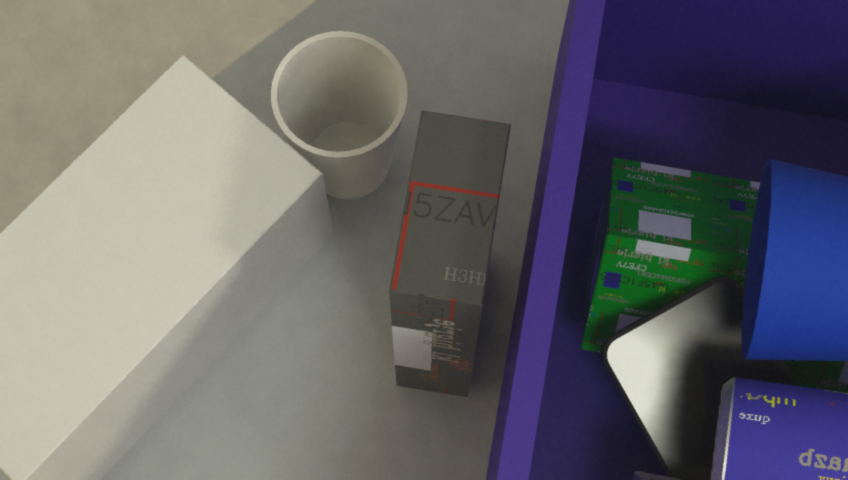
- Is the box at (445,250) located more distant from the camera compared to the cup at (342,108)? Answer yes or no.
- No
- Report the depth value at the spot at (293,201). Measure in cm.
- 69.9cm from the camera.
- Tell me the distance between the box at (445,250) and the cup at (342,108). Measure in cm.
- Somewhere around 22.5cm.
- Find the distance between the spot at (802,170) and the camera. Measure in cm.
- Close to 62.5cm.
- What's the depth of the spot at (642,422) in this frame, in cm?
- I'd say 69.1cm.
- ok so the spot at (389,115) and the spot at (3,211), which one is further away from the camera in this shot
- That would be the spot at (3,211).
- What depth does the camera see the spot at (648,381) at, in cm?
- I'd say 69.0cm.
